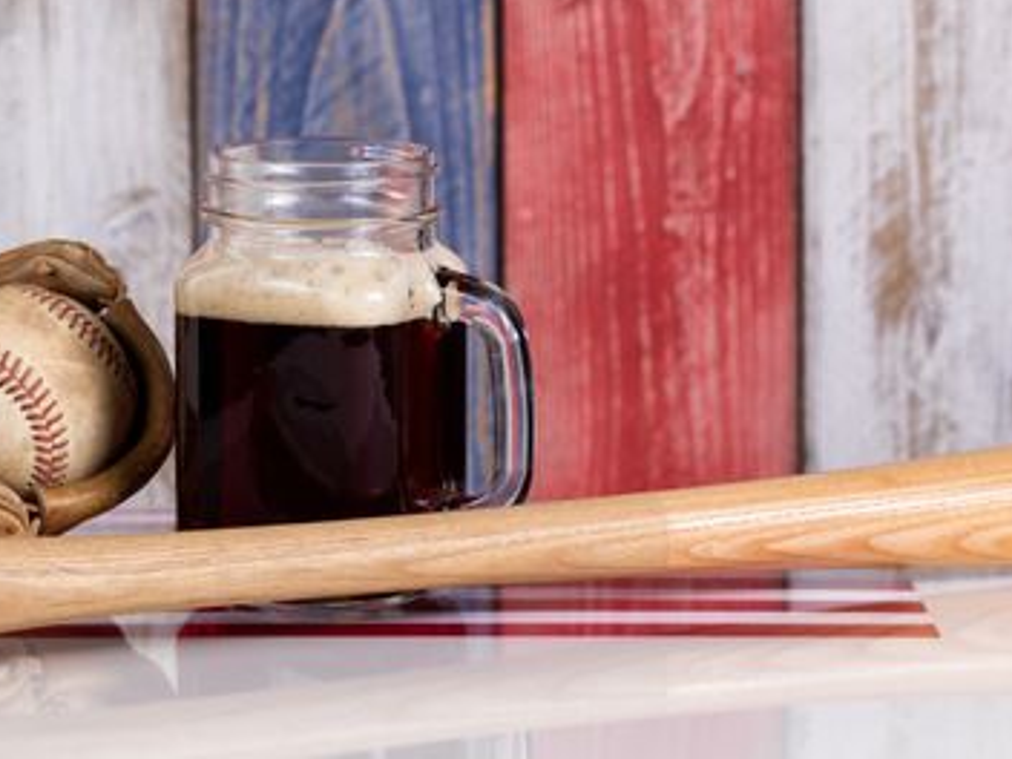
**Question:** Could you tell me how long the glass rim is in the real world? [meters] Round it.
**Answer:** about 0.07 metres

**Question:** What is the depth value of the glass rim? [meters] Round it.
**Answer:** about 1.09 metres

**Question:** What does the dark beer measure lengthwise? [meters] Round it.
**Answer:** about 0.08 metres

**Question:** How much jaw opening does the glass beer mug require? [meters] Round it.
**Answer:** about 0.10 metres

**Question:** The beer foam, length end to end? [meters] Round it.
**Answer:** about 0.08 metres

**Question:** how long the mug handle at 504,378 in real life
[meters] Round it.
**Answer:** about 0.07 metres

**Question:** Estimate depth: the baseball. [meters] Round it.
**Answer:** about 1.10 metres

